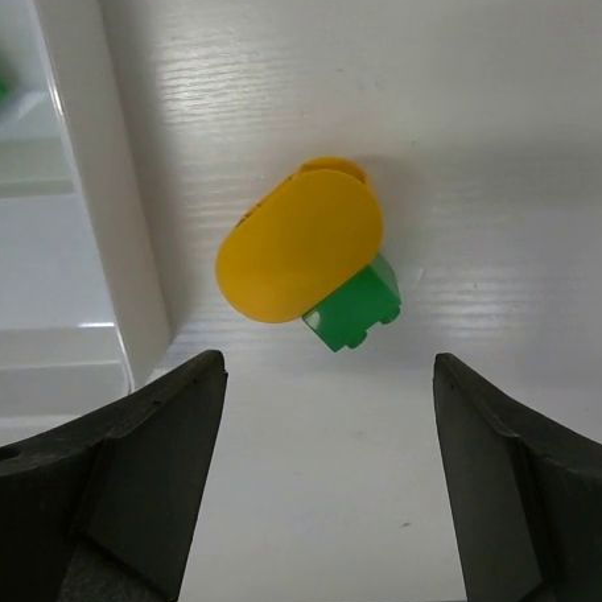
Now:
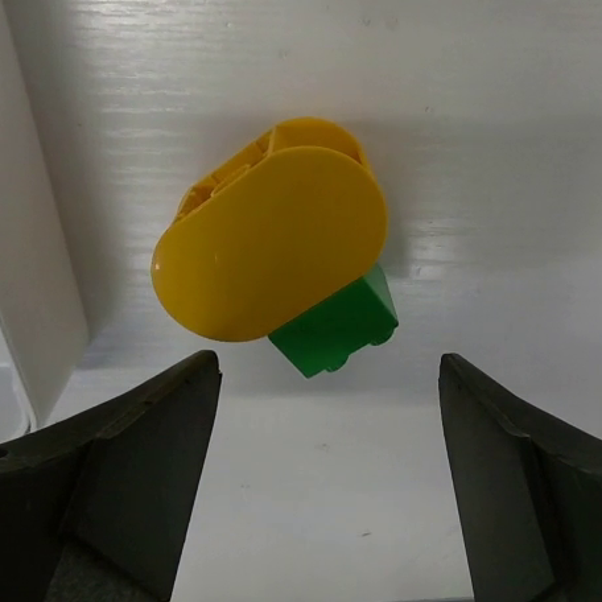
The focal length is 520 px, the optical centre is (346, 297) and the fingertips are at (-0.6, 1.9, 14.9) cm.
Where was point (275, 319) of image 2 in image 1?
[305, 303]
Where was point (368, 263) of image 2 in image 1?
[371, 253]
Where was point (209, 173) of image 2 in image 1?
[255, 203]
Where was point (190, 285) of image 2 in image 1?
[241, 278]
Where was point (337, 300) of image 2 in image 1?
[351, 285]
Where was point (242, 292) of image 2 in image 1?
[278, 282]
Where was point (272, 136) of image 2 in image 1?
[298, 170]
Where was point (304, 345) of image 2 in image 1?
[329, 324]
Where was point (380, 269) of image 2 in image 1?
[384, 259]
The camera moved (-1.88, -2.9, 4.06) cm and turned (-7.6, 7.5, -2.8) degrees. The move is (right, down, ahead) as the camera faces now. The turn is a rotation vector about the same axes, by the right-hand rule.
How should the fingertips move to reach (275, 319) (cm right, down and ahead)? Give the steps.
Same point in image 1: (305, 303)
Lens distortion: small
Without the rotation = (305, 303) rotated by (7.6, -7.5, 2.8) degrees = (236, 229)
Shift in y = 229 - 319 = -90 px
Pixels from centre = 229 - 297 = -68 px
Depth = (focal length * move down - pixels from centre * move ahead) / shift = (520 * (-2.9) - (-68) * 4.06) / (-90) = (-1508 - (-276.08)) / (-90) = -1231.92 / (-90) = 13.7 cm
Right of the camera = (x - centre x) * depth / focal length = (275 - 346) * 13.7 / 520 = -1.9 cm
Down from the camera = (y - centre y) * depth / focal length = (319 - 297) * 13.7 / 520 = 0.6 cm
From the fingertips = (right, down, depth) - fingertips = (-1.9, 0.6, 13.7) - (-0.6, 1.9, 14.9) = (-1.3, -1.3, -1.2) cm
Would the fingertips close on that exact spot? maybe
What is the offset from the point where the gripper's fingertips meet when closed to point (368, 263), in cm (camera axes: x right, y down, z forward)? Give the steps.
Same point in image 1: (371, 253)
Lens distortion: small
Without the rotation = (371, 253) rotated by (7.6, -7.5, 2.8) degrees = (306, 182)
Shift in y = 182 - 263 = -81 px
Pixels from centre = 182 - 297 = -115 px
Depth = (focal length * move down - pixels from centre * move ahead) / shift = (520 * (-2.9) - (-115) * 4.06) / (-81) = (-1508 - (-466.9)) / (-81) = -1041.1 / (-81) = 12.9 cm
Right of the camera = (x - centre x) * depth / focal length = (368 - 346) * 12.9 / 520 = 0.5 cm
Down from the camera = (y - centre y) * depth / focal length = (263 - 297) * 12.9 / 520 = -0.8 cm
From the fingertips = (right, down, depth) - fingertips = (0.5, -0.8, 12.9) - (-0.6, 1.9, 14.9) = (1.1, -2.7, -2.0) cm
Would the fingertips close on that exact spot? no
